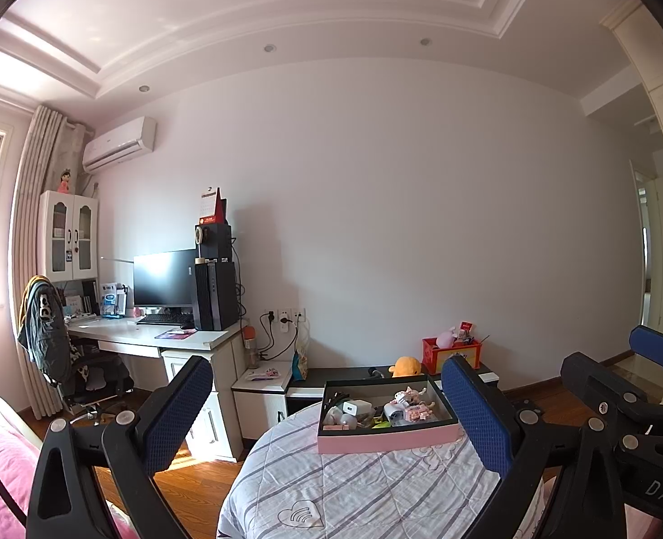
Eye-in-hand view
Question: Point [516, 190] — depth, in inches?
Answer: About 63.7 in.

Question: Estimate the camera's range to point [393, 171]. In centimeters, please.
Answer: Approximately 166.0 cm.

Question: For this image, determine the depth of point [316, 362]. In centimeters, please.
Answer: Approximately 168.0 cm.

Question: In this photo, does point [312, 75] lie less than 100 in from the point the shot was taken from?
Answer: yes

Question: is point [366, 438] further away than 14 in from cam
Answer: yes

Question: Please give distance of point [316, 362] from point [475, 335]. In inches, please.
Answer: ~41.8 in

